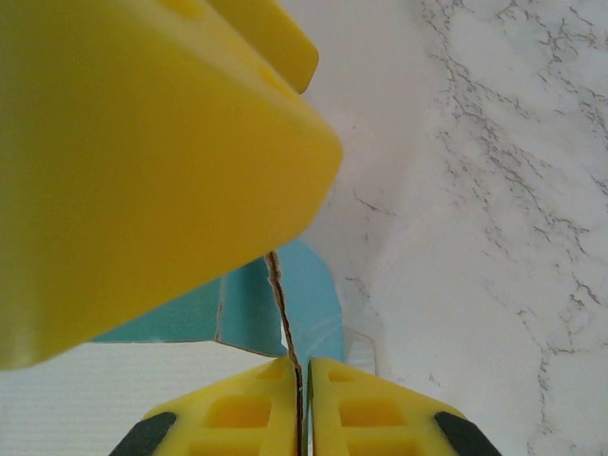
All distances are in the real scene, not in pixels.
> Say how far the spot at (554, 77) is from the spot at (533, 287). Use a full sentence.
In the real scene, the spot at (554, 77) and the spot at (533, 287) are separated by 111 mm, point to point.
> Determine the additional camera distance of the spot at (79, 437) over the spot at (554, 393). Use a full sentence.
From the viewpoint, the spot at (79, 437) is farther than the spot at (554, 393) by approximately 34 mm.
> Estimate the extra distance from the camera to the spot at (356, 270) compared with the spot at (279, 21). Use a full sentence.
In this image, the spot at (356, 270) is behind the spot at (279, 21) by roughly 82 mm.
